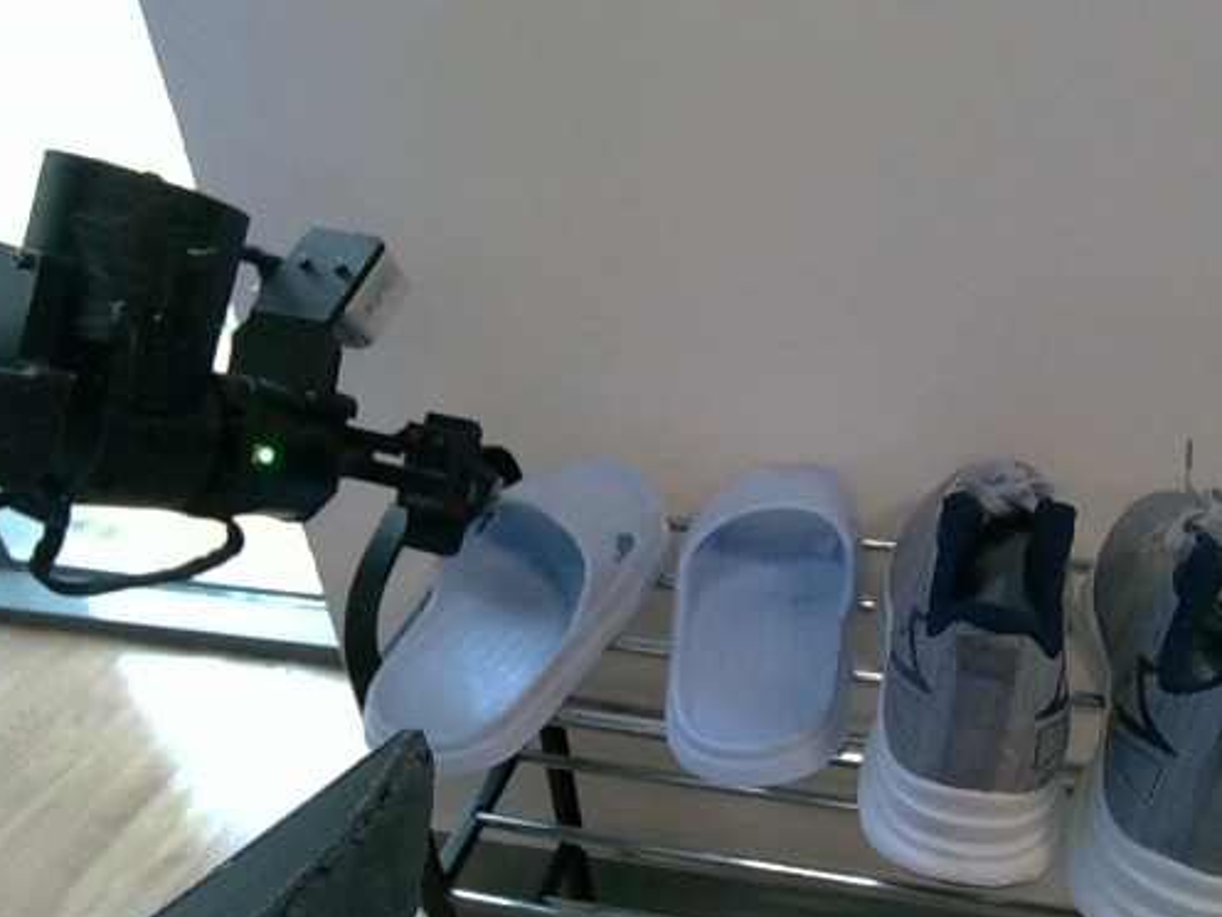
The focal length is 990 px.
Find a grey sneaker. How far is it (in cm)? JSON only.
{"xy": [959, 785], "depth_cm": 36.1}
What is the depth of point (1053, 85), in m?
0.480
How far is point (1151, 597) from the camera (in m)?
0.402
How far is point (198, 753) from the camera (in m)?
1.209
